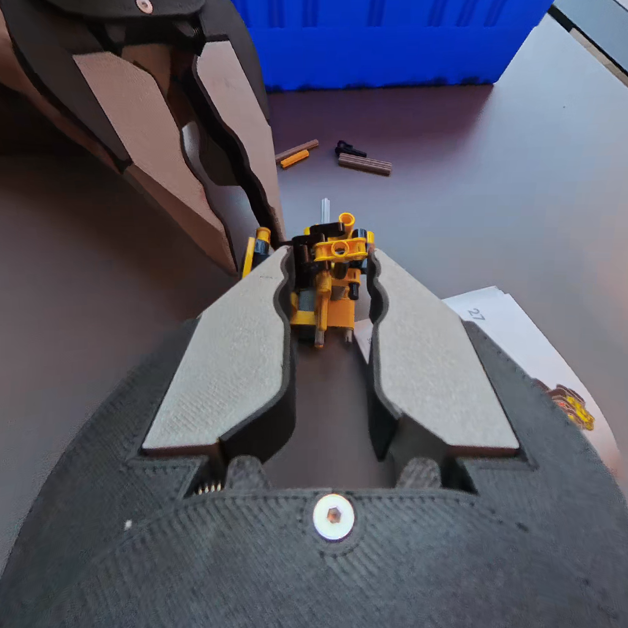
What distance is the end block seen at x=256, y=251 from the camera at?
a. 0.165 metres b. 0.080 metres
a
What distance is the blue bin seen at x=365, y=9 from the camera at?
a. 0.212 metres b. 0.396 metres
a
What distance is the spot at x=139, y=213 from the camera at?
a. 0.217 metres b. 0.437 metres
a
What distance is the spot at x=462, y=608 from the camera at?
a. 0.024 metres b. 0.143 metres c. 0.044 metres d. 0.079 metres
c
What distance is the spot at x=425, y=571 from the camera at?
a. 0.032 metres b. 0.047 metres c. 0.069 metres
b
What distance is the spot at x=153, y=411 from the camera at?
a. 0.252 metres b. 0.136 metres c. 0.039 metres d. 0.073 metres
d
